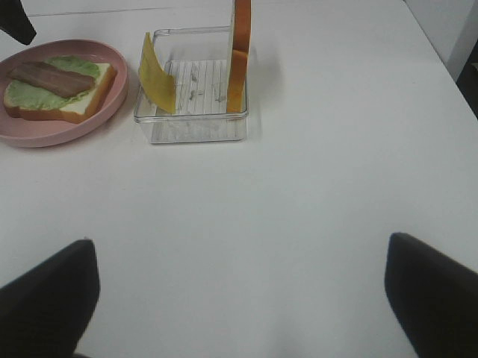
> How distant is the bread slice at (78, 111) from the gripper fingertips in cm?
42.2
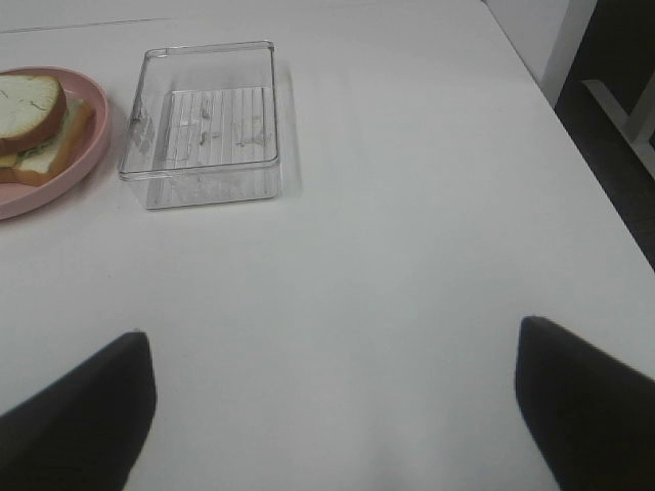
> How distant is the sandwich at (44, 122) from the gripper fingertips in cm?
44.9
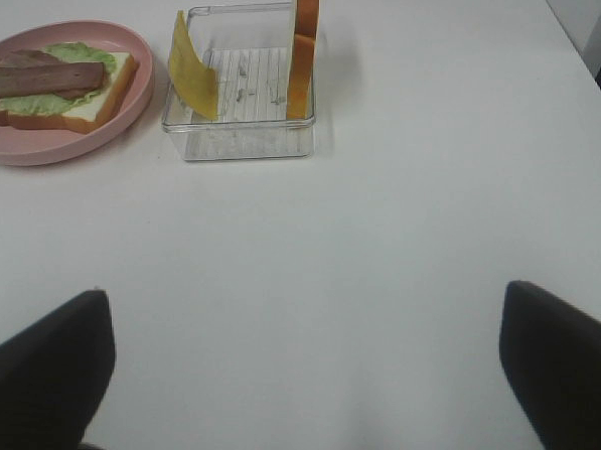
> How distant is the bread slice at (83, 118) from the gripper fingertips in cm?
42.6
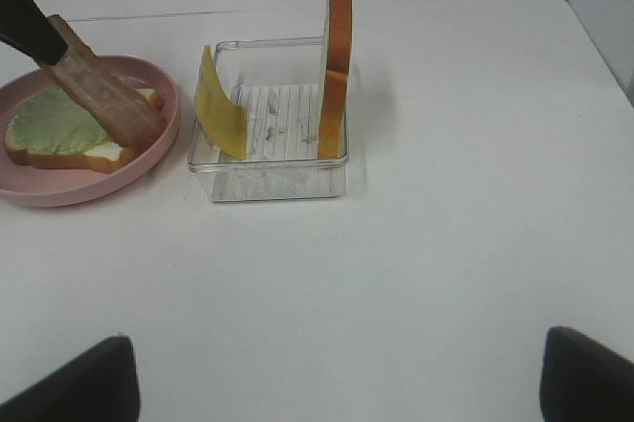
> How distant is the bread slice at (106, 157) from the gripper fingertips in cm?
42.3
